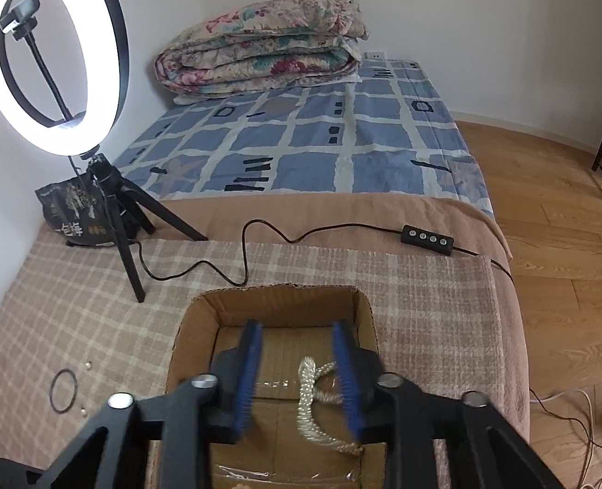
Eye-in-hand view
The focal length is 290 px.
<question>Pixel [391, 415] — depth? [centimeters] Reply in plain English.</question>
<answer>From where the picture was taken, pixel [391, 415] is about 6.3 centimeters away.</answer>
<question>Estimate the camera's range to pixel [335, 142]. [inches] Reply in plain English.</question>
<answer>Looking through the camera, pixel [335, 142] is about 22.1 inches away.</answer>
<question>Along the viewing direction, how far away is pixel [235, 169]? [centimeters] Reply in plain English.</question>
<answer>The distance from the camera to pixel [235, 169] is 54.5 centimeters.</answer>
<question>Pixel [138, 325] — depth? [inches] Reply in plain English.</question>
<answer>Pixel [138, 325] is at a depth of 12.4 inches.</answer>
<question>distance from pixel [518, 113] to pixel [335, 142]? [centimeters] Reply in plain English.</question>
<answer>The vector from pixel [518, 113] to pixel [335, 142] has a length of 126.7 centimeters.</answer>
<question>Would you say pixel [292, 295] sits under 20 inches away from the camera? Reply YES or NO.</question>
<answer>YES</answer>
